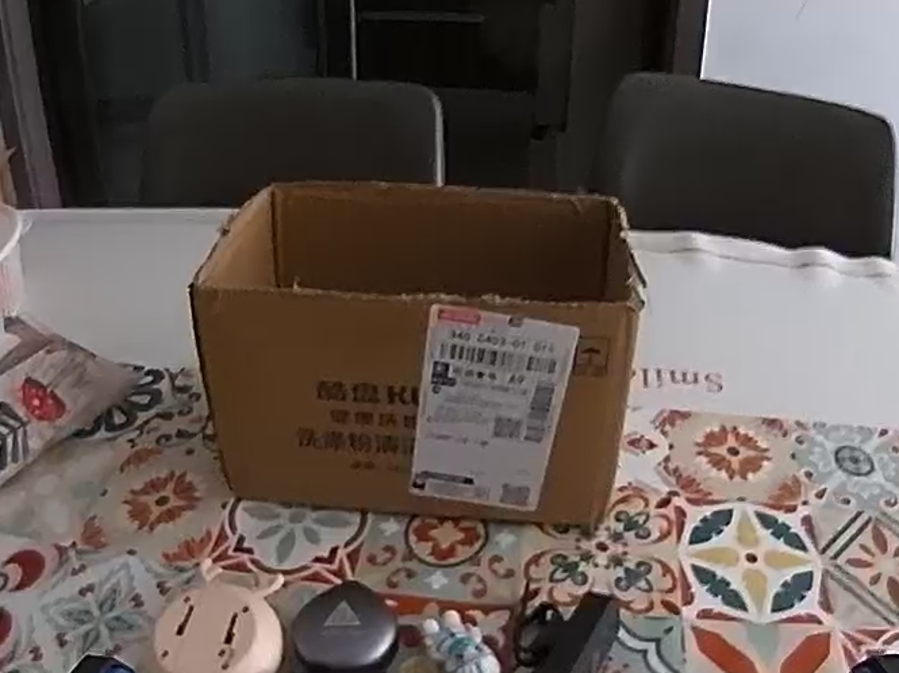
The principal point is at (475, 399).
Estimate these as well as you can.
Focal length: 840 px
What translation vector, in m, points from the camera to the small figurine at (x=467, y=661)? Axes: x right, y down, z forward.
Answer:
(-0.011, 0.115, 0.395)
